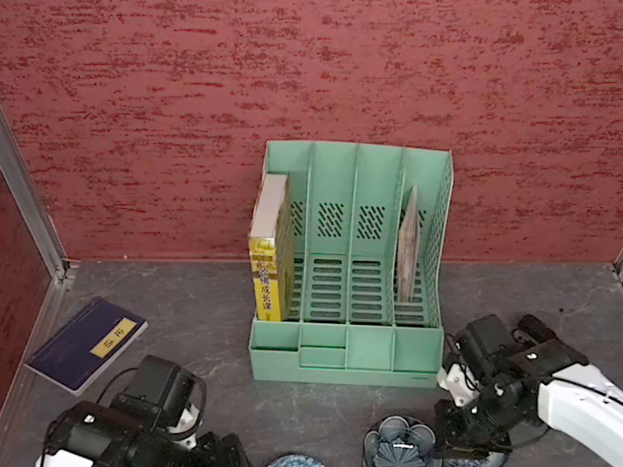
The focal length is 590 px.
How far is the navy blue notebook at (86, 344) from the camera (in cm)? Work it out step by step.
Opposite edges: (47, 382), (124, 305)
Actual size: about 19.6 cm
Apparent size = sqrt((124 - 47)^2 + (382 - 305)^2) = 109 px
Depth = focal length * actual size / apparent size = 590 * 19.6 / 109 = 106.1 cm
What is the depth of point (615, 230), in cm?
120.9
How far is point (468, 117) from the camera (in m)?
1.005
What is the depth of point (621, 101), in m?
0.990
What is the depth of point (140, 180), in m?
1.115
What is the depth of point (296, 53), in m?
0.924
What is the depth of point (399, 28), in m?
0.892
